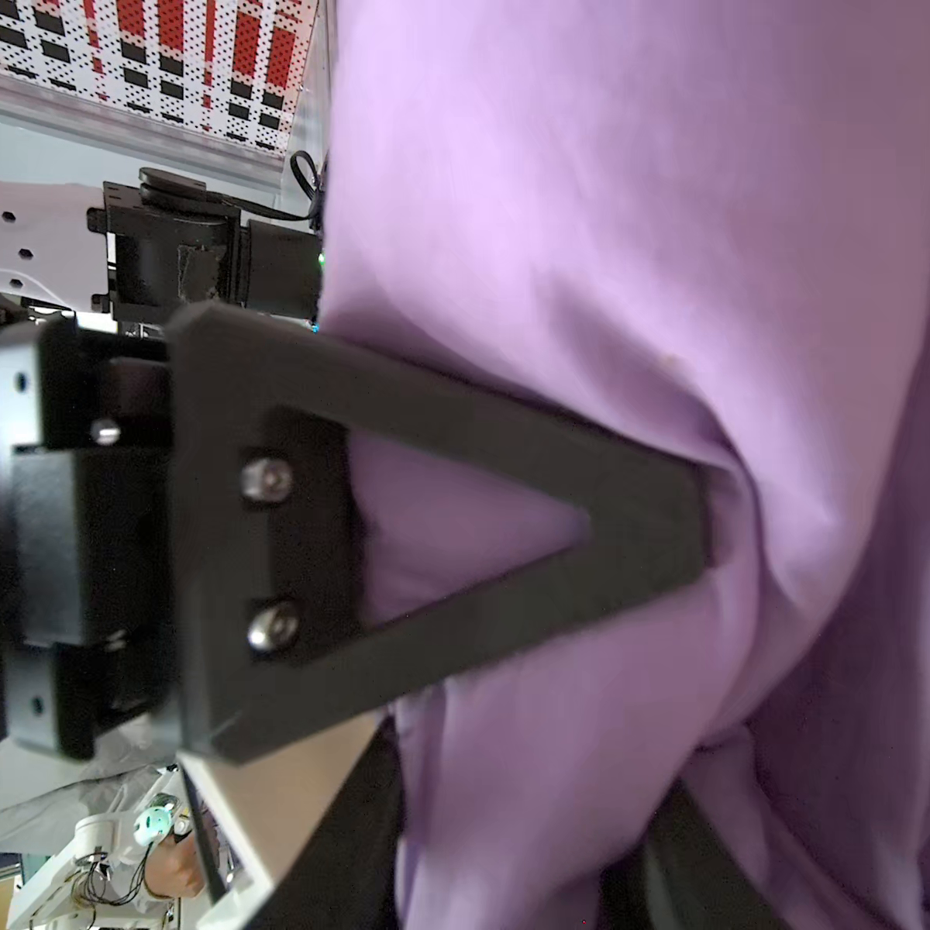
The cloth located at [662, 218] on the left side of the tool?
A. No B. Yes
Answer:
A.
